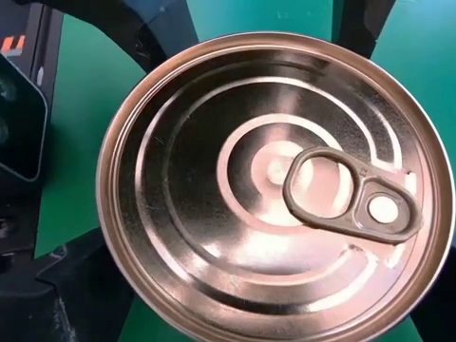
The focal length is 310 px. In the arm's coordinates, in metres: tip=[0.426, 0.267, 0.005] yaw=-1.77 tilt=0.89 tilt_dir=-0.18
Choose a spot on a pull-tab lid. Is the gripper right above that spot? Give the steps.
Pull-tab lid: at (275, 180)
Spot straight below the gripper: (271, 223)
Error right in the image ≈ 0.001 m
Error up in the image ≈ 0.002 m
Image right, in the arm's axes = (cos(yaw), sin(yaw)) = (cos(-1.77), sin(-1.77)) = (-0.198, -0.980)
Image up, in the arm's axes = (-sin(yaw), cos(yaw)) = (0.980, -0.198)
Move = error right × image right + error up × image up = 0.001 × (-0.198, -0.980) + 0.002 × (0.980, -0.198) = (0.002, -0.001) m
Goal = tip + move = (0.426, 0.267) + (0.002, -0.001) = (0.428, 0.266) m
Length of the move = √(0.002² + (-0.001)²) = 0.002 m
Lined up (within 0.02 m)? 0.002 < 0.02, so yes
